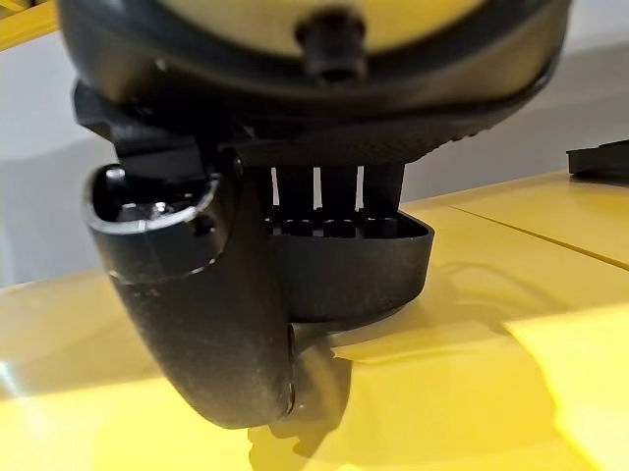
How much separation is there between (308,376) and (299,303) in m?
0.03

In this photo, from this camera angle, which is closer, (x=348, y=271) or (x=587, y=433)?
(x=587, y=433)

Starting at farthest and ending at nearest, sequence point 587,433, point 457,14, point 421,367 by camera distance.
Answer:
1. point 421,367
2. point 587,433
3. point 457,14

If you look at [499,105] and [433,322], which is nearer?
[499,105]

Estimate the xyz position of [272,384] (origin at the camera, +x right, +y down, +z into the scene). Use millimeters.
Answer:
(-10, 33, 70)

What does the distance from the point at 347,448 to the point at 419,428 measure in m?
0.02

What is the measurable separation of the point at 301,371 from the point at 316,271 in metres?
0.04

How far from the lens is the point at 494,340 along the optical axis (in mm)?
96

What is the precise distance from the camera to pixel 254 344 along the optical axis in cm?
6.3

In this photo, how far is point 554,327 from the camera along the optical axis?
0.313 feet

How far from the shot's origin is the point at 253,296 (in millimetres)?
60

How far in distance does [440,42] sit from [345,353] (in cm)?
9.3

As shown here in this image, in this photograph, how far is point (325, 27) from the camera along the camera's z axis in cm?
4.3

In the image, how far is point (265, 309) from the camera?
65 millimetres

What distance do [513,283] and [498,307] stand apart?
0.069ft

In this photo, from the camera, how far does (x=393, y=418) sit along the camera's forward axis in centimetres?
7.7

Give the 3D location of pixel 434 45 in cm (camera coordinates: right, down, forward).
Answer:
(1.7, -2.9, 4.3)

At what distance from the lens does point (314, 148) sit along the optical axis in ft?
0.21

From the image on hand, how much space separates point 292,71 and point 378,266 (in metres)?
0.07

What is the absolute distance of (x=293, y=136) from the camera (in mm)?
58

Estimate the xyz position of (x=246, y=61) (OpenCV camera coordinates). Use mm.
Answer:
(-10, -28, 46)

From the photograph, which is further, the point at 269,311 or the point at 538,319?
the point at 538,319

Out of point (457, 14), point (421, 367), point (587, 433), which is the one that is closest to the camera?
point (457, 14)
